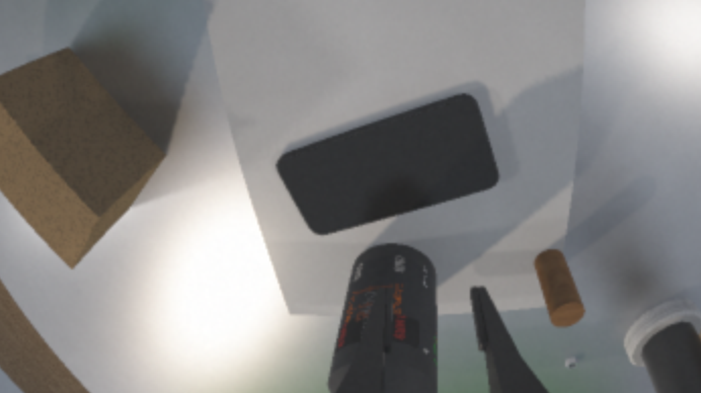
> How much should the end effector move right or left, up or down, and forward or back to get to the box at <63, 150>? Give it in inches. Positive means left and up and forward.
(+9.1, +0.4, +3.4)
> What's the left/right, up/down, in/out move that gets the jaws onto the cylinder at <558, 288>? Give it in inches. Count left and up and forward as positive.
(-3.9, -4.1, +3.7)
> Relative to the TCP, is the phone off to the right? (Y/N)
N
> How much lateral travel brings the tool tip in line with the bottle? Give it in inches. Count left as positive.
+0.2
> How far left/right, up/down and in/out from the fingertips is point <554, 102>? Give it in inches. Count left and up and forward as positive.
(-3.5, +0.5, +5.7)
